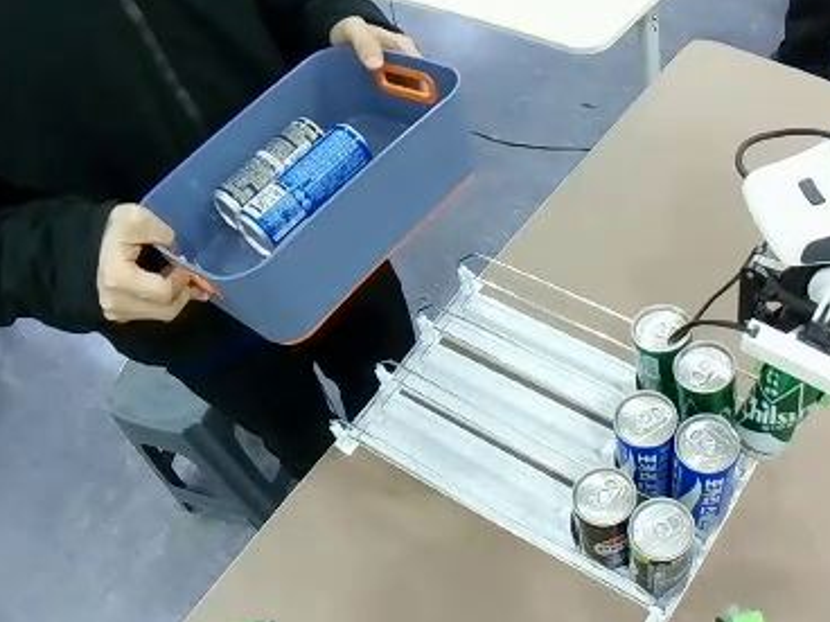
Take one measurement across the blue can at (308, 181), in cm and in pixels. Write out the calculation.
Physical size ≈ 13.9 cm
Edges: (245, 238), (360, 136)
Size in the image = √((360 - 245)² + (238 - 136)²) = 154 px
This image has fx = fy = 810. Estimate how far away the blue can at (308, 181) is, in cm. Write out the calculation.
Distance = focal length · physical size / size in the image = 810 · 13.9 / 154 = 73.1 cm
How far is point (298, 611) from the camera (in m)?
0.745
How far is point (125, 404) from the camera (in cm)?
150.6
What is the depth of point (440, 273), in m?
2.148
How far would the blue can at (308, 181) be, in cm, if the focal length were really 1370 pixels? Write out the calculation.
Distance = focal length · physical size / size in the image = 1370 · 13.9 / 154 = 123.7 cm
